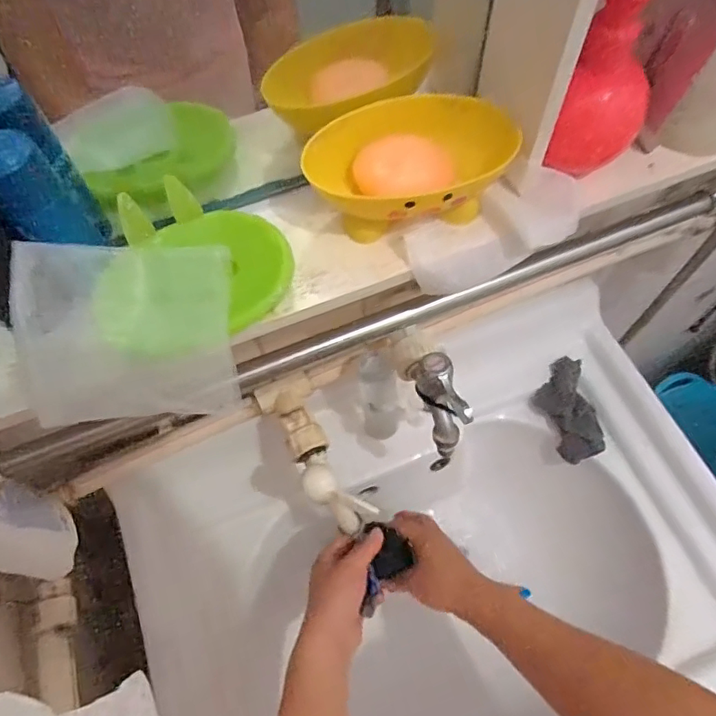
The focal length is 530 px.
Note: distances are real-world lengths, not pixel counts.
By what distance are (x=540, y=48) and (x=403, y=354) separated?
10.00 inches

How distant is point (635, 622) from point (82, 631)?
0.579m

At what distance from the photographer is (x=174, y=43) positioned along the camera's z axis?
28.70 inches

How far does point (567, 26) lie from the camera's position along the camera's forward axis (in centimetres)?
24.9

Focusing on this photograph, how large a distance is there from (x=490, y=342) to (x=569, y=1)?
0.499m

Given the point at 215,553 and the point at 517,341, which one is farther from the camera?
the point at 517,341

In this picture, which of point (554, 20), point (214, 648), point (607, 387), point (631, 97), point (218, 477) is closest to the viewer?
point (554, 20)

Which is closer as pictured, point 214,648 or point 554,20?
point 554,20

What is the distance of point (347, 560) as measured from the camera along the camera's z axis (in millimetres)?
483

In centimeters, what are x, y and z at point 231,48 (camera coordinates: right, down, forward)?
(-17.9, -44.1, 75.2)

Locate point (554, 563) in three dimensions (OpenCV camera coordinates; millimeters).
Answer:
(242, 253, 649)

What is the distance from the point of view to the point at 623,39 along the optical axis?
28.6cm

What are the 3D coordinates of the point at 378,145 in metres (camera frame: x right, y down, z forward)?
(0.012, -0.125, 0.311)

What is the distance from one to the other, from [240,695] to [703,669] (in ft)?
1.477

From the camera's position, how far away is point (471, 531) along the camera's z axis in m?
0.680

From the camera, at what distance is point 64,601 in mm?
451

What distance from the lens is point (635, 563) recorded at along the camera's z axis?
602 millimetres

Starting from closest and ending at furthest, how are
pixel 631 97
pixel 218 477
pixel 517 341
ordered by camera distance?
1. pixel 631 97
2. pixel 218 477
3. pixel 517 341

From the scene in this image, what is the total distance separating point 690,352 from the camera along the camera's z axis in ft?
3.831

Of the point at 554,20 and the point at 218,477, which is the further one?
the point at 218,477

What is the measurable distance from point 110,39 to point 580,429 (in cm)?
77.0

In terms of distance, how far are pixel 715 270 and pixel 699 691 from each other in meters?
0.933

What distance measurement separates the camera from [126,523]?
1.762 ft
